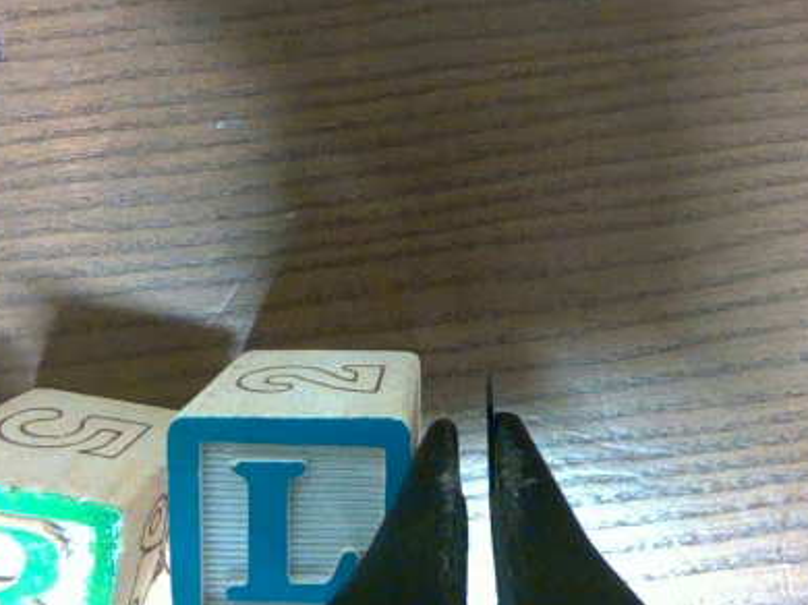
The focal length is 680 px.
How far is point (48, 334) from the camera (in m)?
0.109
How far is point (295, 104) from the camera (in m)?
0.107
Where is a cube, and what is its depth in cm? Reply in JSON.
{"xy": [295, 434], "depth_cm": 8.1}
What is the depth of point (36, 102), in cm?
10.6
